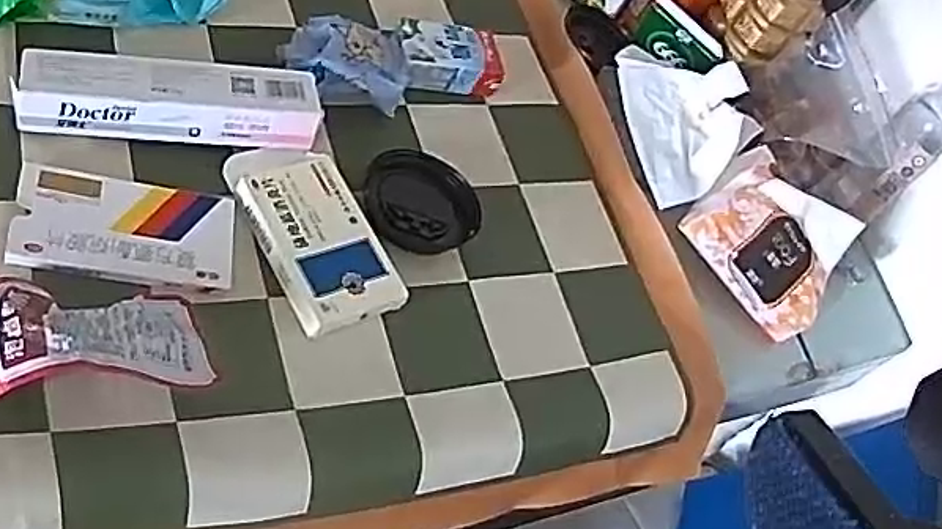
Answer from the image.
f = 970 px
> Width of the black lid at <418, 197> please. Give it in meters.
0.091
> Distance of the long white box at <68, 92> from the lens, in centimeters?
63.6
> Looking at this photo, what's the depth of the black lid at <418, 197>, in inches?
28.4
